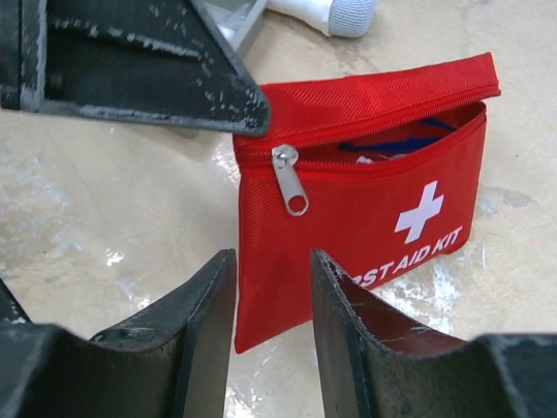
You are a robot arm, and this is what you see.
The off-center distance of the red pouch @ <381, 211> from the gripper centerline is 5 cm right.
In this image, the white microphone @ <335, 4> sits on the gripper's right.
The fingertips would draw even with the red pouch @ <381, 211> after a forward move of 4 cm.
Only counting the approach direction, the white microphone @ <335, 4> is forward of the fingertip plane by 25 cm.
